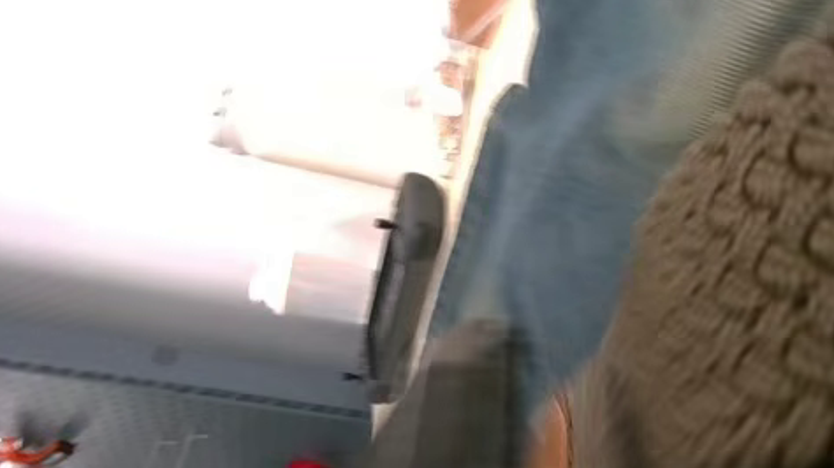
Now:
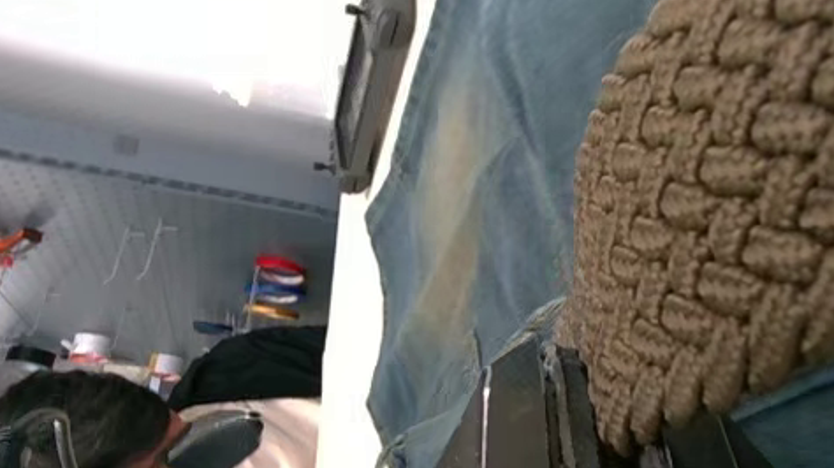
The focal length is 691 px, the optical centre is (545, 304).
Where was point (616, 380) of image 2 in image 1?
moved
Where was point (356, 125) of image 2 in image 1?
[386, 334]
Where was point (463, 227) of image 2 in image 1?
hidden
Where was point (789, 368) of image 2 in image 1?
on the gripper
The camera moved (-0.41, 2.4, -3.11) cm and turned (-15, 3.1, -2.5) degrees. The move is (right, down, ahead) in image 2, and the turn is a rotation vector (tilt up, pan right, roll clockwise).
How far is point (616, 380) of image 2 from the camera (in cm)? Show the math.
In image 1: it moved, so can't triangulate
Estimated depth ≈ 7.0 cm
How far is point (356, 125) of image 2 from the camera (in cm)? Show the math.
In image 1: (386, 334)
Lens distortion: small
With the camera's turn undone = (386, 334) rotated by (15, -3.1, 2.5) degrees = (344, 142)
Disparity in y = 142 − 125 = 17 px
Pixels from centre = 142 − 304 = -162 px
Depth = (focal length × move down − pixels from centre × move ahead) ÷ disparity = (691 × 2.4 − (-162) × (-3.11)) ÷ 17 = (1658.4 − 503.82) ÷ 17 = 1154.58 ÷ 17 = 67.9 cm
